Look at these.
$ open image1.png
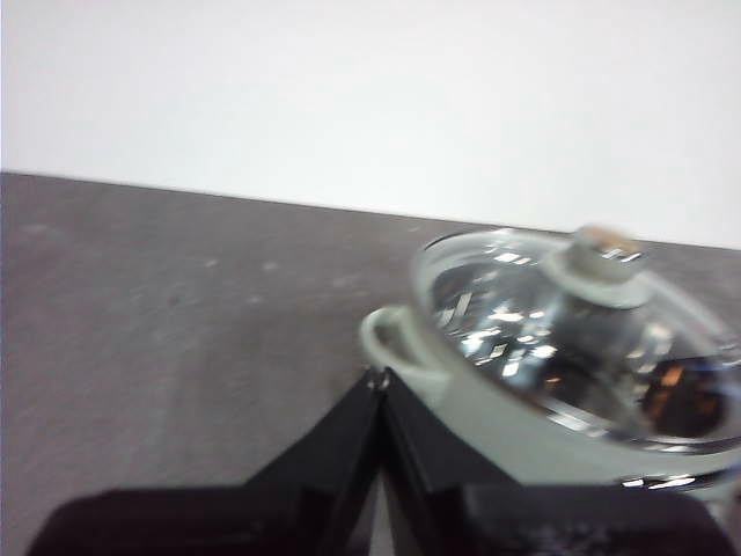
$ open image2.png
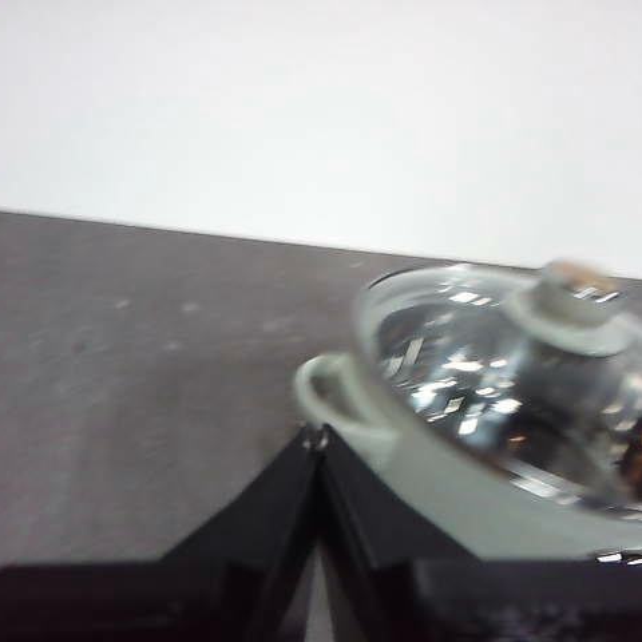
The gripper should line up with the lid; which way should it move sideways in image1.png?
right

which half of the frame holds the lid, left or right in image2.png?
right

